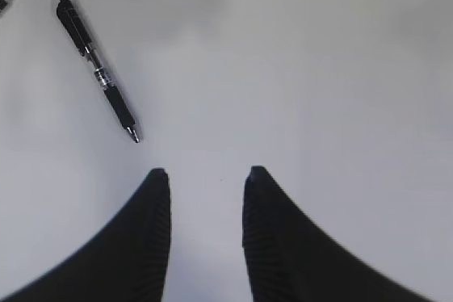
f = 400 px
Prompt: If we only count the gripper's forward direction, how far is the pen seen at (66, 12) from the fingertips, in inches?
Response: About 9.7 inches, forward only.

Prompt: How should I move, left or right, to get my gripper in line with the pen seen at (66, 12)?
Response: Looks like left.

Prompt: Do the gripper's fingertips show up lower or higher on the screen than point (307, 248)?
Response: The gripper's fingertips are higher in the picture.

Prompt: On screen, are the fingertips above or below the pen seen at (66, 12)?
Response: The fingertips appear below the pen seen at (66, 12) in the picture.

